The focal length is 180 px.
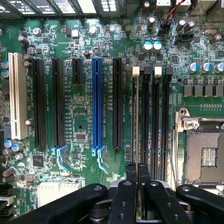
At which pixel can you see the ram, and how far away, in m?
[135, 117], 0.190 m

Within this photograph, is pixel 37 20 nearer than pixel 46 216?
No

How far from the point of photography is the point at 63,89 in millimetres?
194

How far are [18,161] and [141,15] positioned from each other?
204 mm

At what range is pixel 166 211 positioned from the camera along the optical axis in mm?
76

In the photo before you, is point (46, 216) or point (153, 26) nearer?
point (46, 216)

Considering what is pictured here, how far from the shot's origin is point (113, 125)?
191mm

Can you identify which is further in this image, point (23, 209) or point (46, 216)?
point (23, 209)

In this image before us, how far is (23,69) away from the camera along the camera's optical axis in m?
0.191

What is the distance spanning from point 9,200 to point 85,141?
10.6 cm

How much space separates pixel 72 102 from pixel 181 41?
0.126 m

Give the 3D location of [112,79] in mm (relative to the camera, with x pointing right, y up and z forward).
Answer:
(1, 32, 186)

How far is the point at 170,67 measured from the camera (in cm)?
16.7

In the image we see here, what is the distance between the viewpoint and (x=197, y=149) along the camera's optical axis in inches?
7.31

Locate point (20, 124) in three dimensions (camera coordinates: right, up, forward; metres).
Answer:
(-0.092, -0.012, 0.188)

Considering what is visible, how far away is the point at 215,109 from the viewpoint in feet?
0.601

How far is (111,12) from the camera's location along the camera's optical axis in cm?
17.8

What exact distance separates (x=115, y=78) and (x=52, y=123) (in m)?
0.082
